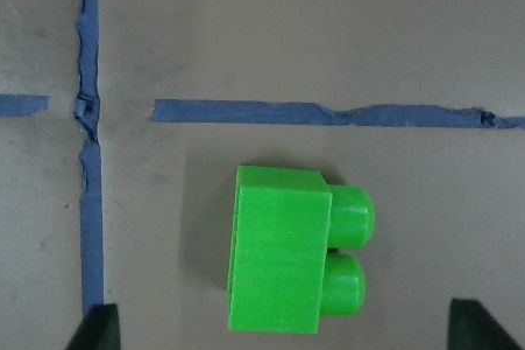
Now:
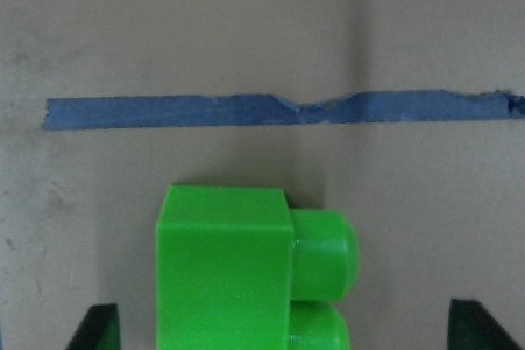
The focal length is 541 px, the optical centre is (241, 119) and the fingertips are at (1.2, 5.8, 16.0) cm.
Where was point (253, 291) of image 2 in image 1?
[303, 237]
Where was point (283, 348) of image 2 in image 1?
[320, 279]
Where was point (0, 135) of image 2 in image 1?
[119, 124]
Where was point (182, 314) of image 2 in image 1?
[252, 250]
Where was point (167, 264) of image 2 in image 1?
[243, 215]
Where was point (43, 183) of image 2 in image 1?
[147, 160]
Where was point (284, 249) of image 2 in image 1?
[325, 208]
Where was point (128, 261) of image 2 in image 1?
[203, 220]
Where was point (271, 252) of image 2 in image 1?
[316, 210]
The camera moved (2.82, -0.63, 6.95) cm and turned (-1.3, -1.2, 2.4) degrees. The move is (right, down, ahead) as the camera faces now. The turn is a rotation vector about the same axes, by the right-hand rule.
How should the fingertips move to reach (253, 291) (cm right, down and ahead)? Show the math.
Match in image 1: (303, 237)
Lens distortion: small
Without the rotation = (303, 237) rotated by (1.3, 1.2, -2.4) degrees = (319, 222)
Disparity in y = 222 − 291 = -69 px
Pixels from centre = 222 − 119 = 103 px
Depth = (focal length × move down − pixels from centre × move ahead) / disparity = (541 × (-0.63) − 103 × 6.95) / (-69) = (-340.83 − 715.85) / (-69) = -1056.68 / (-69) = 15.3 cm
Right of the camera = (x − centre x) × depth / focal length = (253 − 241) × 15.3 / 541 = 0.3 cm
Down from the camera = (y − centre y) × depth / focal length = (291 − 119) × 15.3 / 541 = 4.9 cm
Offset = (right, down, depth) − fingertips = (0.3, 4.9, 15.3) − (1.2, 5.8, 16.0) = (-0.9, -0.9, -0.7) cm
Would closing now pinch that exact spot? yes
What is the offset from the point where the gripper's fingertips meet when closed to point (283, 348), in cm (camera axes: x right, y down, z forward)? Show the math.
Match in image 1: (320, 279)
Lens distortion: small
Without the rotation = (320, 279) rotated by (1.3, 1.2, -2.4) degrees = (337, 263)
Disparity in y = 263 − 348 = -85 px
Pixels from centre = 263 − 119 = 144 px
Depth = (focal length × move down − pixels from centre × move ahead) / disparity = (541 × (-0.63) − 144 × 6.95) / (-85) = (-340.83 − 1000.8) / (-85) = -1341.63 / (-85) = 15.8 cm
Right of the camera = (x − centre x) × depth / focal length = (283 − 241) × 15.8 / 541 = 1.2 cm
Down from the camera = (y − centre y) × depth / focal length = (348 − 119) × 15.8 / 541 = 6.7 cm
Offset = (right, down, depth) − fingertips = (1.2, 6.7, 15.8) − (1.2, 5.8, 16.0) = (0.0, 0.9, -0.2) cm
Would closing now pinch that exact spot? yes
